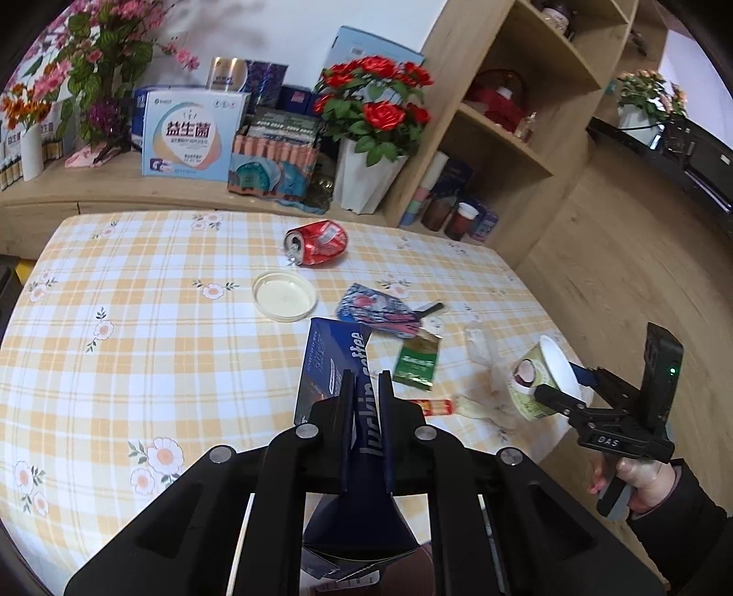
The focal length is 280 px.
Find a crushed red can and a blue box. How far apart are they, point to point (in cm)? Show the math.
Crushed red can: pixel (316, 243), depth ≈ 44.8 cm
Blue box: pixel (189, 129), depth ≈ 48.7 cm
Gap across the image ≈ 47.5 cm
Depth gap = 48.7 - 44.8 = 3.9 cm
Total distance = sqrt(gap across the image^2 + depth gap^2) = sqrt(47.5^2 + 3.9^2) = 47.7 cm
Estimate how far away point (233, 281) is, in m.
0.376
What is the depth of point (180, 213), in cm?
43.2
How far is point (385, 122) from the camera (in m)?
0.471
